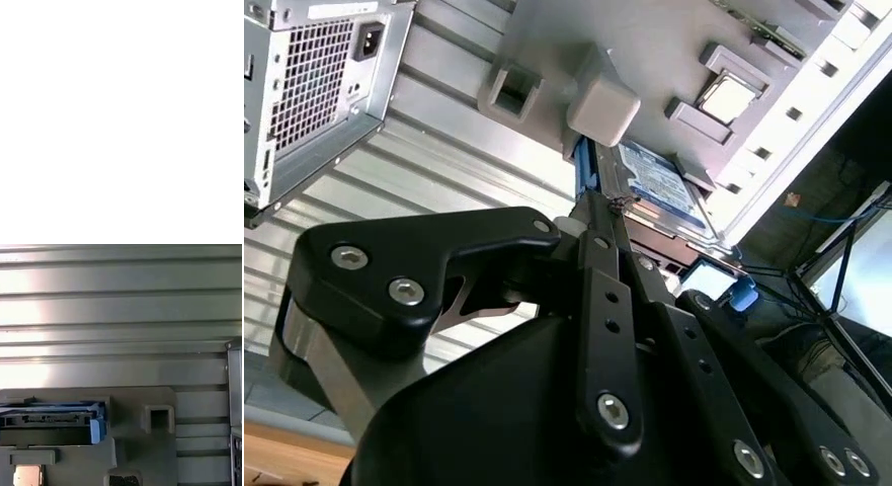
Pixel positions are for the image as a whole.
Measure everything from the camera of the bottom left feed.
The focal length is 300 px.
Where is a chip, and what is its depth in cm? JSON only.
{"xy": [25, 479], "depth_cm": 34.7}
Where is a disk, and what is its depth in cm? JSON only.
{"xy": [27, 422], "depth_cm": 21.3}
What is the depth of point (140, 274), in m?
0.368
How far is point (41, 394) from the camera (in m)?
0.362
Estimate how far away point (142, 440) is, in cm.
35.7
